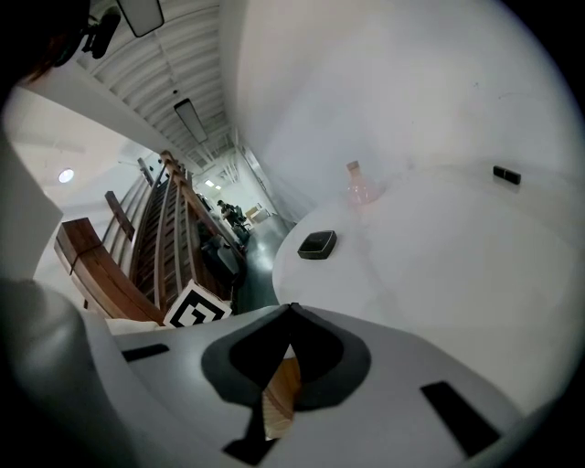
The direct distance between the surface at x=246, y=290 and the surface at x=222, y=261 works out to 0.48 m.
Measured from the camera, the surface at x=235, y=242 is 2.76 m away.
The surface at x=378, y=137 and the surface at x=224, y=178 are 4.21 m apart.
The range from the camera to the surface at x=193, y=143 is 2.14 m.
